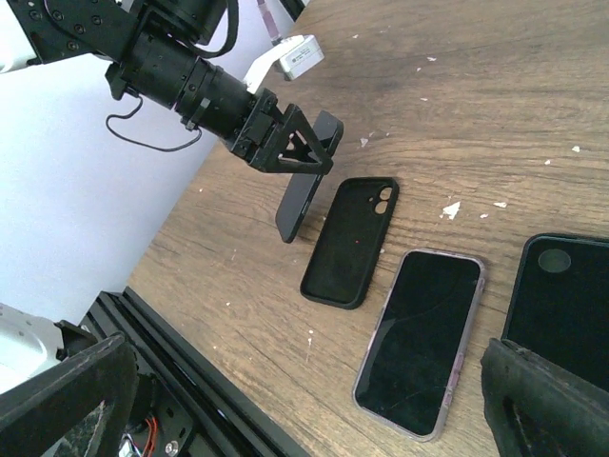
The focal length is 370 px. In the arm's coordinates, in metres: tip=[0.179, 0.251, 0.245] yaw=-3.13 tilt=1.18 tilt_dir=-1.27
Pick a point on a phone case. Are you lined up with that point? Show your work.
Phone case: at (339, 271)
Where the gripper would land if lowered straight down: (503, 453)
Gap right in the picture ≈ -0.111 m
Gap up in the picture ≈ 0.170 m
Picture right, in the arm's axes = (cos(yaw), sin(yaw)) = (cos(-3.13), sin(-3.13)) = (-1.000, -0.012)
Picture up, in the arm's axes = (-sin(yaw), cos(yaw)) = (0.012, -1.000)
Move = gap right · picture right + gap up · picture up = -0.111 · (-1.000, -0.012) + 0.170 · (0.012, -1.000) = (0.113, -0.169) m
New position = tip + move = (0.179, 0.251) + (0.113, -0.169) = (0.292, 0.082) m
Distance to move = √(0.113² + (-0.169)²) = 0.203 m
Lined up (within 0.02 m)? 0.203 ≥ 0.02, so no
